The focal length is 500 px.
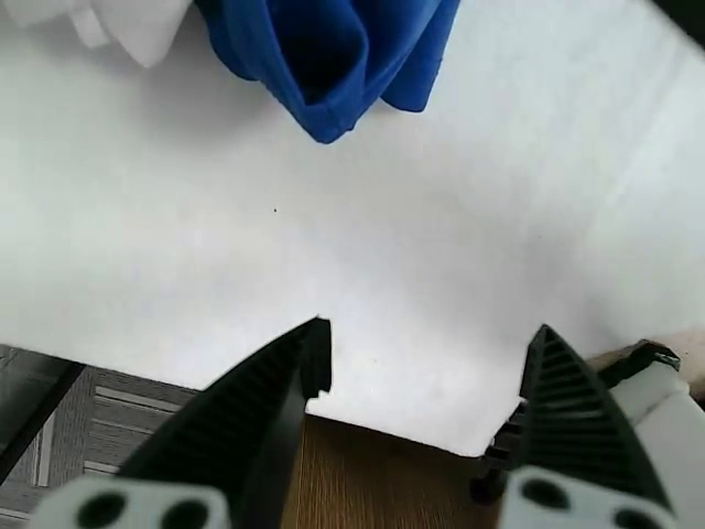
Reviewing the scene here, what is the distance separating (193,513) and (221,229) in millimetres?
130

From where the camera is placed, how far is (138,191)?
18.1 centimetres

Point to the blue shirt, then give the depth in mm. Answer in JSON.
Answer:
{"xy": [332, 56], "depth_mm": 111}

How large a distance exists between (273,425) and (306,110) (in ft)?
0.212

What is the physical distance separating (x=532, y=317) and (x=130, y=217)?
167 millimetres

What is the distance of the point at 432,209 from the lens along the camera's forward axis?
0.623 ft

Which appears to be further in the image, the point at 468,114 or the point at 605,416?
the point at 468,114

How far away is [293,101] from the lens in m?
0.108

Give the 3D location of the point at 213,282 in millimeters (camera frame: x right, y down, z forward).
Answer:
(-56, 8, 199)

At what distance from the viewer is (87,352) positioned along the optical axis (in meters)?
0.210

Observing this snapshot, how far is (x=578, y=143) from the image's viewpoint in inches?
7.13

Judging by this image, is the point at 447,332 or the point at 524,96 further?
the point at 447,332

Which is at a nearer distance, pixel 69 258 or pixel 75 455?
pixel 69 258

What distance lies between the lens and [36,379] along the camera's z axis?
1009 millimetres

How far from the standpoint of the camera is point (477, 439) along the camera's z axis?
0.243 metres

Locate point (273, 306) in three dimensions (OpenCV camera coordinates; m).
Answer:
(-0.033, 0.018, 0.205)

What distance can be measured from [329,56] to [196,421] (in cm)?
8.1

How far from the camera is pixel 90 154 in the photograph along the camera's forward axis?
17.5cm
